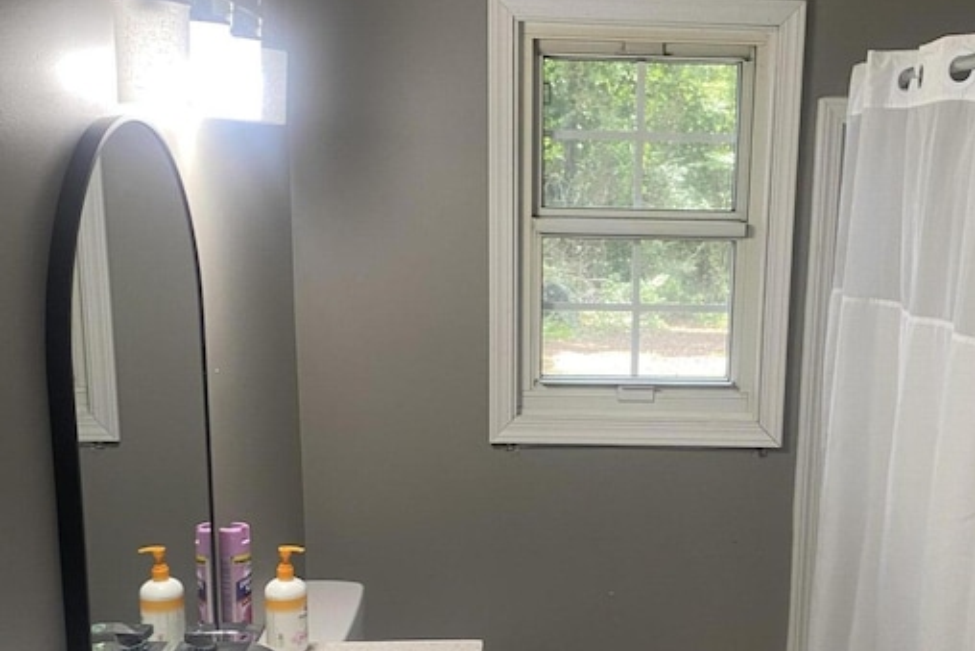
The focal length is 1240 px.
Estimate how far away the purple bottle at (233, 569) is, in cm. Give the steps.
Endpoints: (233, 522), (237, 629)
Real size ≈ 17.6 cm
Size in pixels = √((237 - 233)² + (629 - 522)²) = 107 px
Distance = focal length × real size / size in pixels = 1240 × 17.6 / 107 = 204.0 cm
